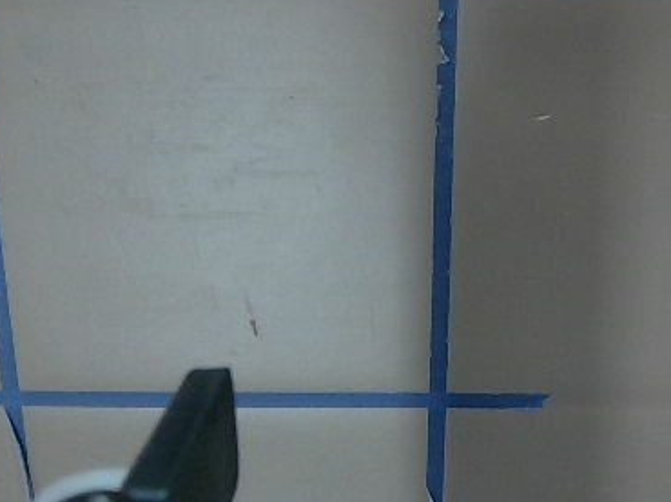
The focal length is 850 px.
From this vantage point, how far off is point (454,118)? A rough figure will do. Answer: Around 428 millimetres
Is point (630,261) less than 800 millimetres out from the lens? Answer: Yes
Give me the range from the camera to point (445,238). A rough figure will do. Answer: Around 450 millimetres
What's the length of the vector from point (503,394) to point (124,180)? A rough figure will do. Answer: Around 237 millimetres
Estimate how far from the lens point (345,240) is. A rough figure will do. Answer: Around 455 millimetres
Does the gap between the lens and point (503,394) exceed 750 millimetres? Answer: No
